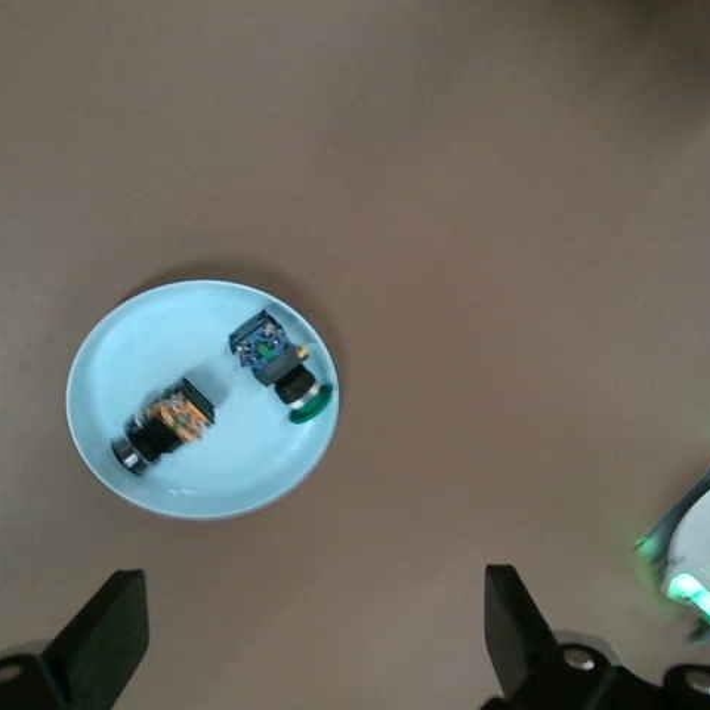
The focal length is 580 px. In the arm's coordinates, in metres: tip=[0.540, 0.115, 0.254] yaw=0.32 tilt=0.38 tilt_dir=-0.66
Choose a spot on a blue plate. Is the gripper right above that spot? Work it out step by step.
Blue plate: at (164, 336)
Going straight down, the gripper lands at: (259, 316)
Error right in the picture ~ -0.065 m
Error up in the picture ~ -0.014 m
Picture right, in the arm's axes = (cos(yaw), sin(yaw)) = (cos(0.32), sin(0.32)) = (0.949, 0.315)
Picture up, in the arm's axes = (-sin(yaw), cos(yaw)) = (-0.315, 0.949)
Move = error right * picture right + error up * picture up = -0.065 * (0.949, 0.315) + (-0.014) * (-0.315, 0.949) = (-0.057, -0.034) m
New position = tip + move = (0.540, 0.115) + (-0.057, -0.034) = (0.483, 0.081) m
Length of the move = sqrt((-0.057)**2 + (-0.034)**2) = 0.066 m
Lined up (within 0.02 m)? 0.066 >= 0.02, so no
